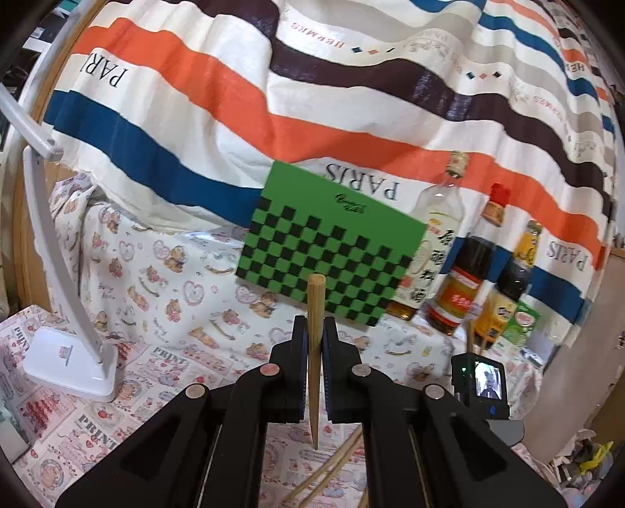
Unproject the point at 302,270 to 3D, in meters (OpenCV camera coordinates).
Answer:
(-0.009, 0.010, 0.251)

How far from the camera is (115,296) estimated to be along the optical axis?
295 mm

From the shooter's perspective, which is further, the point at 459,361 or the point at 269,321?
the point at 269,321

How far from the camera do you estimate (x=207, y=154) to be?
0.843ft

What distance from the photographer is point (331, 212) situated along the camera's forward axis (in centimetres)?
23.2

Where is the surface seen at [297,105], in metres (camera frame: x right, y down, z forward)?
(-0.017, -0.201, 0.264)

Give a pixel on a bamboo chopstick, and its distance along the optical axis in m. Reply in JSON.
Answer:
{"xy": [315, 313], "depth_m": 0.103}

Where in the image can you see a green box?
(522, 324)

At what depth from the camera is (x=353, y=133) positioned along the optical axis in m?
0.279

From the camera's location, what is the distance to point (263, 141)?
275mm

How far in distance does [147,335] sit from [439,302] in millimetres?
461

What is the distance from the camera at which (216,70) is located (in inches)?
8.04

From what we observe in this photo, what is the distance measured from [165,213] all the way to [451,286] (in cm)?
42.9

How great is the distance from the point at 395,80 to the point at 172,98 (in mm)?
295

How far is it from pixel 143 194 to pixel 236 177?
0.129 metres

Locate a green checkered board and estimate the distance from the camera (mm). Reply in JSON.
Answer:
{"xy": [332, 250], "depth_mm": 243}

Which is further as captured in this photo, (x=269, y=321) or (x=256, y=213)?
(x=269, y=321)

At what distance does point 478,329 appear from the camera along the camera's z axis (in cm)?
33.8

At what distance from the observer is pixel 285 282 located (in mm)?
256

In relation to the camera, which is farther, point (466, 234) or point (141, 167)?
point (466, 234)
